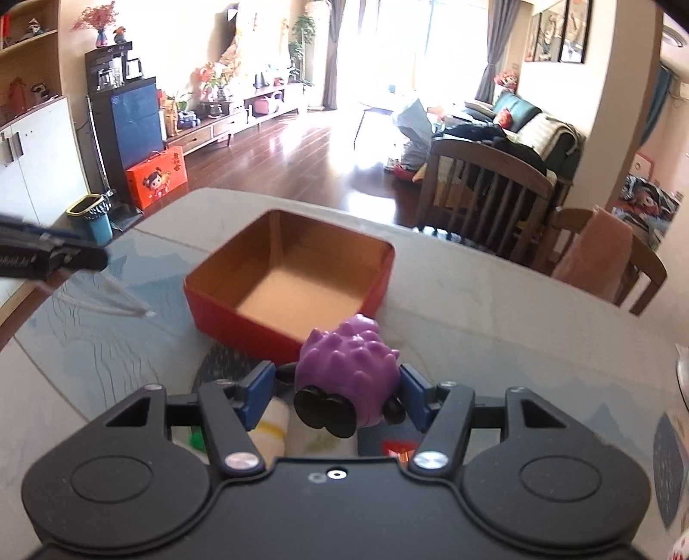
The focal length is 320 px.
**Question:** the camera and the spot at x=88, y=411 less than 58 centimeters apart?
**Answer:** yes

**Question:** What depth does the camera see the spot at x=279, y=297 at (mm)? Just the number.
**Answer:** 400

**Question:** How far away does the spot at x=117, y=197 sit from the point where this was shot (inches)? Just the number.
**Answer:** 70.6

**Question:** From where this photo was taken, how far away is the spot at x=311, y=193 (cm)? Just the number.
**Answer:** 222.1

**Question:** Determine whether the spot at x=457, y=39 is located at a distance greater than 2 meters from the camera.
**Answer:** yes

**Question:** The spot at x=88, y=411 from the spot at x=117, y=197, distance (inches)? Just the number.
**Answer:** 85.2

